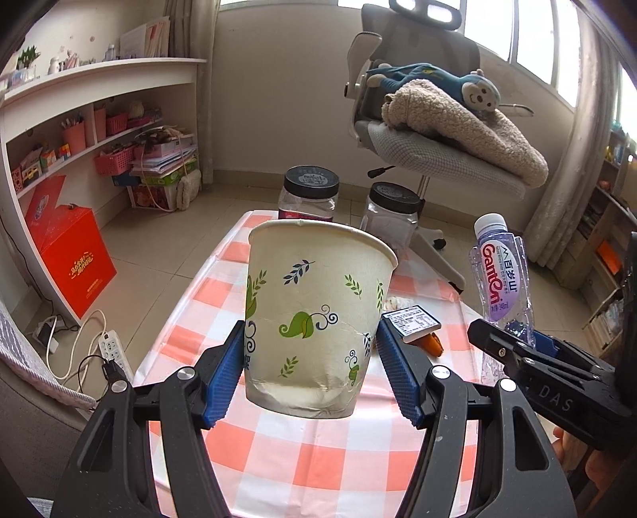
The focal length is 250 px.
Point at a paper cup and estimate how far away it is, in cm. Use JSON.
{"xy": [317, 277], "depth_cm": 9.5}
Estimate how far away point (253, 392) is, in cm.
8.8
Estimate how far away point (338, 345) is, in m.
0.092
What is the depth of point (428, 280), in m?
0.472
